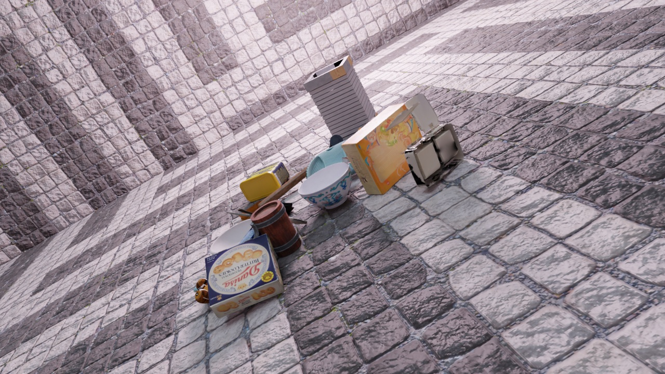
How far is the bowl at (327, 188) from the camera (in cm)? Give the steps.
Edge pixels: (298, 188), (349, 188)
Actual span across the view ≈ 12.9 cm
Span in the image = 349 - 298 = 51 px
Focal length ≈ 480 px
Distance from the camera = focal length · actual span / span in the image = 480 · 12.9 / 51 = 121.4 cm
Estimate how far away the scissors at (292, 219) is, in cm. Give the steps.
Edge pixels: (228, 211), (307, 223)
Actual span across the view ≈ 19.7 cm
Span in the image = √((307 - 228)² + (223 - 211)²) = 80 px
Distance from the camera = focal length · actual span / span in the image = 480 · 19.7 / 80 = 118.2 cm
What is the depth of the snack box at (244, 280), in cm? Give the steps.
Edge pixels: (207, 293), (278, 264)
Actual span across the view ≈ 15.7 cm
Span in the image = √((278 - 207)² + (293 - 264)²) = 77 px
Distance from the camera = focal length · actual span / span in the image = 480 · 15.7 / 77 = 97.9 cm
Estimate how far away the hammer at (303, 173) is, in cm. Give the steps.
Edge pixels: (258, 207), (338, 135)
Actual span across the view ≈ 32.9 cm
Span in the image = √((338 - 258)² + (207 - 135)²) = 108 px
Distance from the camera = focal length · actual span / span in the image = 480 · 32.9 / 108 = 146.2 cm
